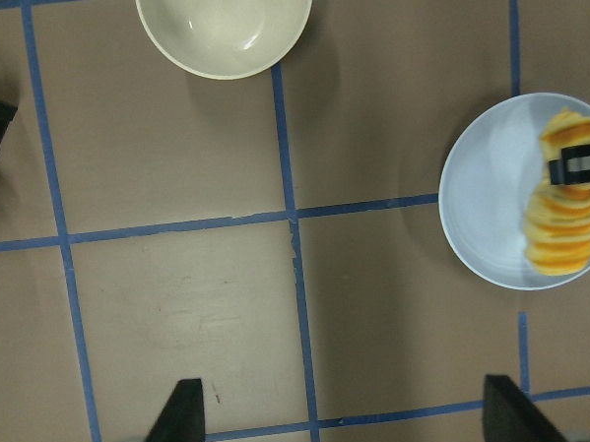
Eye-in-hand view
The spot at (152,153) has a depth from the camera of 473mm.
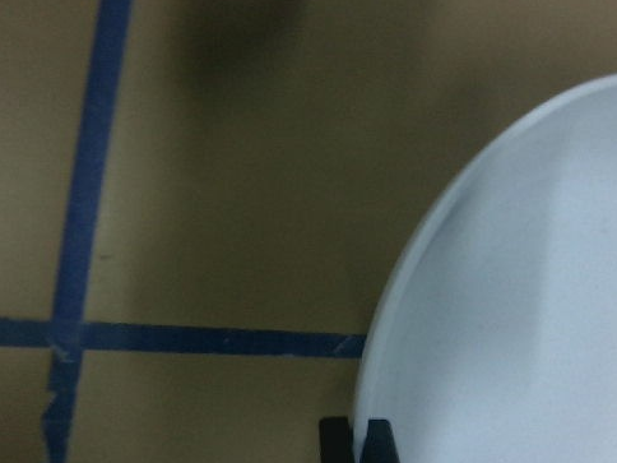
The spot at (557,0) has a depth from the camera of 259mm.
